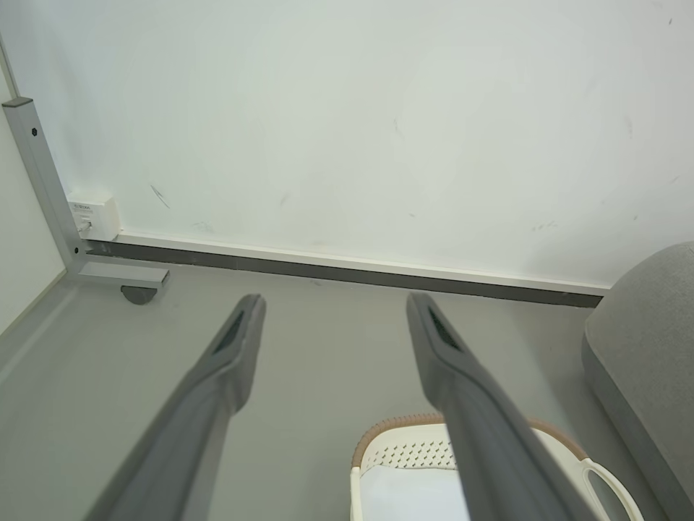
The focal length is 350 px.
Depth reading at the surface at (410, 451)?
46.3 centimetres, roughly.
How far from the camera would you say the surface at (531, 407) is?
Approximately 65.8 centimetres.
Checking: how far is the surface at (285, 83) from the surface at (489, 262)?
About 59.4 centimetres.
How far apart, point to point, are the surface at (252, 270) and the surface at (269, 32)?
Looks like 49.4 centimetres.
